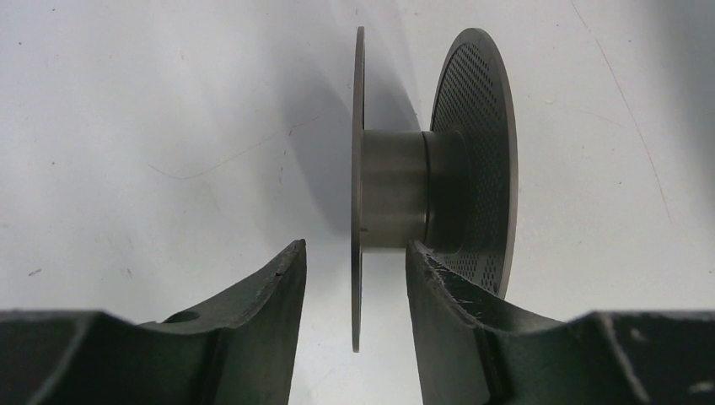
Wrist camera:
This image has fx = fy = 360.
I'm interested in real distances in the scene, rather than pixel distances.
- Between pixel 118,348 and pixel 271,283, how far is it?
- around 6 centimeters
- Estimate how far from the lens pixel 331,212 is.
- around 34 centimeters
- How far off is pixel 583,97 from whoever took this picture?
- around 34 centimeters
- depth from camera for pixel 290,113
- around 34 centimeters
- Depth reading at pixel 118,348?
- around 4 centimeters
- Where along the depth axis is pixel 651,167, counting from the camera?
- around 34 centimeters
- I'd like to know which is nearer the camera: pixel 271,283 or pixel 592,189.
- pixel 271,283
